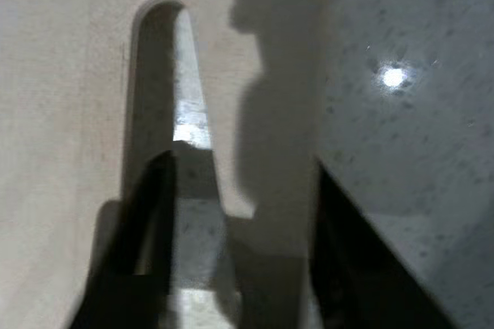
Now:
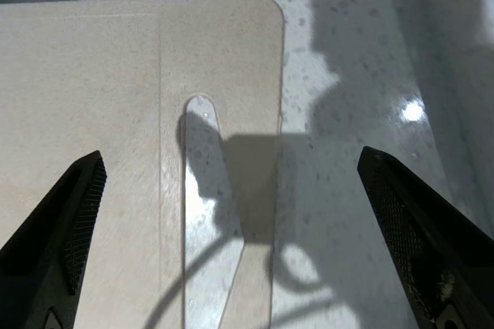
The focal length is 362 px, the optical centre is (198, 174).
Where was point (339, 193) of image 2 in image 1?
[367, 180]
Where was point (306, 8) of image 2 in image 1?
out of view
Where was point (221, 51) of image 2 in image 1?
out of view
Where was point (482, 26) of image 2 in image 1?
out of view
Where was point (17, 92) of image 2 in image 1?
out of view
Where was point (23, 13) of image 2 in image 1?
out of view
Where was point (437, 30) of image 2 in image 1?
out of view
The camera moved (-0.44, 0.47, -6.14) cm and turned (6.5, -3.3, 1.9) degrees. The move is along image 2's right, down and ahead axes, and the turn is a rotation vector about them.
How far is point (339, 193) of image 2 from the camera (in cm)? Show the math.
Match in image 1: (367, 180)
Lens distortion: small
Without the rotation = (367, 180) rotated by (-6.5, 3.3, -1.9) degrees = (395, 216)
Disparity in x = 395 − 339 = 56 px
Pixels from centre = 395 − 198 = 197 px
Depth = (focal length × move right − pixels from centre × move ahead) ÷ disparity = (362 × (-0.44) − 197 × (-6.14)) ÷ 56 = (-159.28 − (-1209.58)) ÷ 56 = 1050.3 ÷ 56 = 18.8 cm
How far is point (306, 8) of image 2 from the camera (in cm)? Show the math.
Match in image 1: out of view, so can't triangulate
Estimated depth ≈ 17.5 cm
